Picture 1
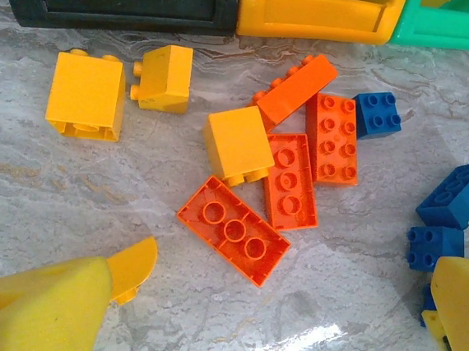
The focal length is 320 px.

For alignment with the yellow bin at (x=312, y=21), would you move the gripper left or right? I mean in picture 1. right
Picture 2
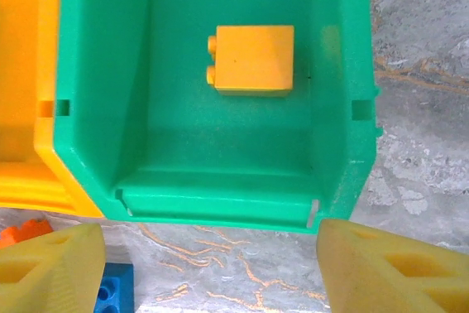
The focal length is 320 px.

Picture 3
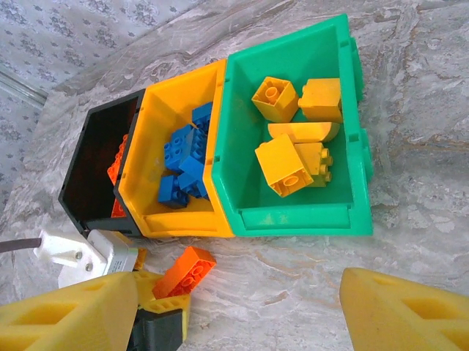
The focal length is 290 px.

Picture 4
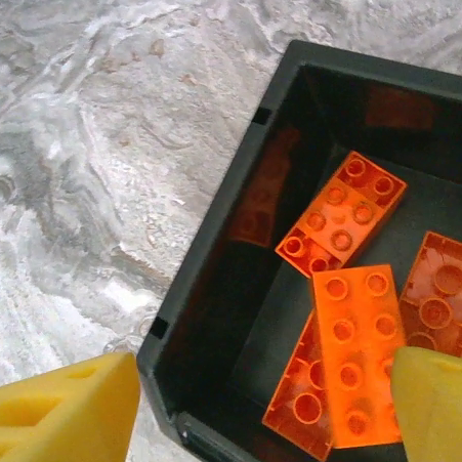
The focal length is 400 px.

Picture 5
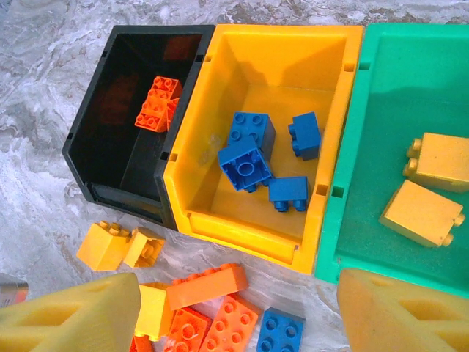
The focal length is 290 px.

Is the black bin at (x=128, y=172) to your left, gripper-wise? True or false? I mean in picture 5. true
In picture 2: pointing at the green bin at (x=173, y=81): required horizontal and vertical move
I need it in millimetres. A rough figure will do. 21 to the left and 5 up
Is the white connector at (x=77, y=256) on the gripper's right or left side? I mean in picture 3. left
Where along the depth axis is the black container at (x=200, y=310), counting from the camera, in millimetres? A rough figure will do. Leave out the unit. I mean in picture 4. 157
